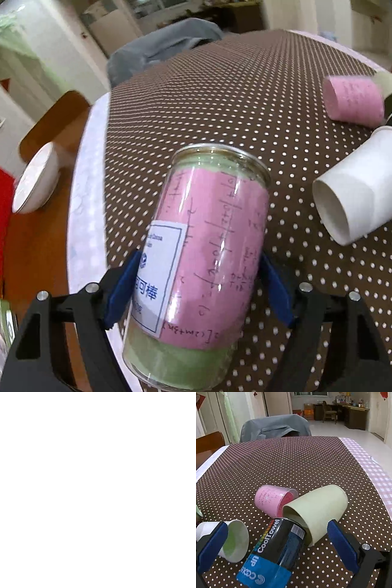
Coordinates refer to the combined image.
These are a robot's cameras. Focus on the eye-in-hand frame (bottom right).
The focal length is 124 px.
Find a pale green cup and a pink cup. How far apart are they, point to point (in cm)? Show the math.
Pale green cup: pixel (319, 509), depth ≈ 18.6 cm
Pink cup: pixel (273, 501), depth ≈ 23.0 cm
Gap across the image ≈ 7.4 cm
Depth gap = 23.0 - 18.6 = 4.4 cm
Straight-line distance = √(gap across the image² + depth gap²) = √(7.4² + 4.4²) = 8.6 cm
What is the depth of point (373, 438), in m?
2.637
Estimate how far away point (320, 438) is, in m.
0.591
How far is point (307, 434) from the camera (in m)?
0.836
